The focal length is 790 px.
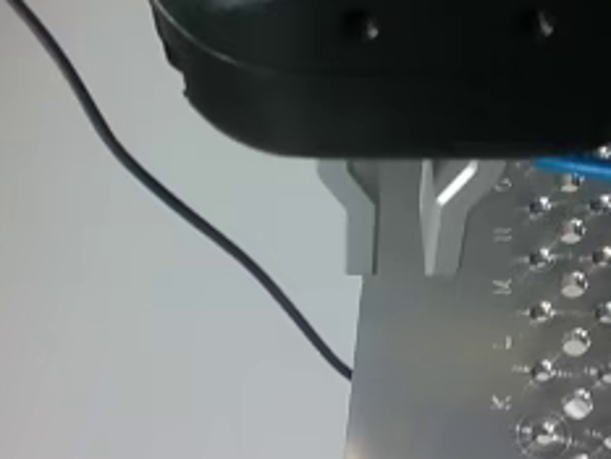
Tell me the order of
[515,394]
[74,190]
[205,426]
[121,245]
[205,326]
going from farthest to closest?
[74,190], [121,245], [205,326], [205,426], [515,394]

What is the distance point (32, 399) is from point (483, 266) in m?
0.959

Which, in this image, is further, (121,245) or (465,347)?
(121,245)

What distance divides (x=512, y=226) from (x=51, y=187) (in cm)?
110.5

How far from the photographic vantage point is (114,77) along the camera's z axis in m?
1.312

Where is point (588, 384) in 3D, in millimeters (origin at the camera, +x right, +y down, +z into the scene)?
(88, 48, 245)

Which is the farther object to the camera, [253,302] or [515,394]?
[253,302]

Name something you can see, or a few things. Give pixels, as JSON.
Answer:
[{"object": "black wire", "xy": [171, 198]}]

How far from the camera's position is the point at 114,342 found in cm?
110.5

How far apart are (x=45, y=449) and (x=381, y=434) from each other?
35.73 inches

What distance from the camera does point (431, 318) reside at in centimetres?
27.0

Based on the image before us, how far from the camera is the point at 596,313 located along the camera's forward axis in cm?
25.3

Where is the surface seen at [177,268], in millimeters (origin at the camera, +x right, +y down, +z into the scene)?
(-180, 55, 1128)

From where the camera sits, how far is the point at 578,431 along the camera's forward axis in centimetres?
23.9

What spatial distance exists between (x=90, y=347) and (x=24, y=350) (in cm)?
10.5

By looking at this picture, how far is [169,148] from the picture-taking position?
47.46 inches

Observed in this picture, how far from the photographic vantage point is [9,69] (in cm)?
143.2

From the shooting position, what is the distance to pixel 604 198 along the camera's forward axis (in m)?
0.271
